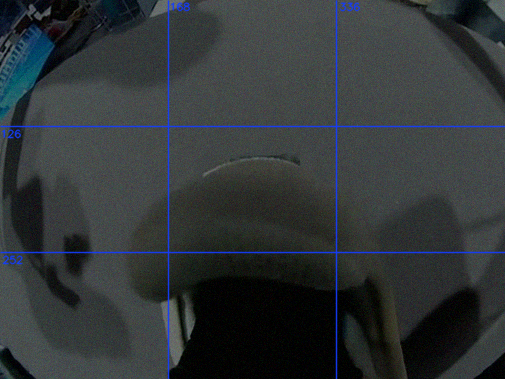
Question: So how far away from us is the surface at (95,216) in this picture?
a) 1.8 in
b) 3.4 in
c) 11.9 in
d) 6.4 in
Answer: d)

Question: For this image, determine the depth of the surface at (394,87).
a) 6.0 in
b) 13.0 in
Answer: a)

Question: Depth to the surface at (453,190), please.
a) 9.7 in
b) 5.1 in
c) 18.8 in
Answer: b)

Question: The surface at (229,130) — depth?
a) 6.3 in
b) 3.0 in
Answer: a)

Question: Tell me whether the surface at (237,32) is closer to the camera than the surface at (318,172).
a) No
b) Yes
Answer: a)

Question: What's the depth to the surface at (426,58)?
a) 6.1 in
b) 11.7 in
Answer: a)

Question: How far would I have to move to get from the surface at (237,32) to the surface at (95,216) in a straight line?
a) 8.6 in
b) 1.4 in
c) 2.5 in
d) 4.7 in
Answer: a)

